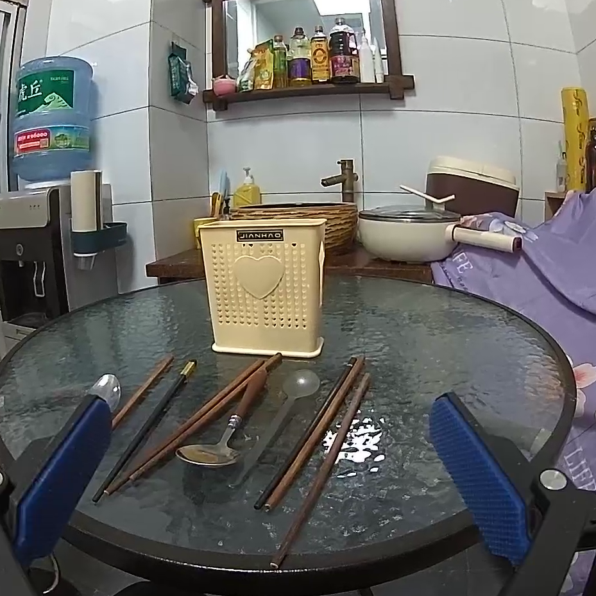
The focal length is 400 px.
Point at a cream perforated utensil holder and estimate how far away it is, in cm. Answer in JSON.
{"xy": [262, 268], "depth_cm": 44.2}
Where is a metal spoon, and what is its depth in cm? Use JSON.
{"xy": [301, 383], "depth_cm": 37.0}
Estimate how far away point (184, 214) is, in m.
1.34
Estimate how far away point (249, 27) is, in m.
1.33
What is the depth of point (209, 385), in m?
0.40
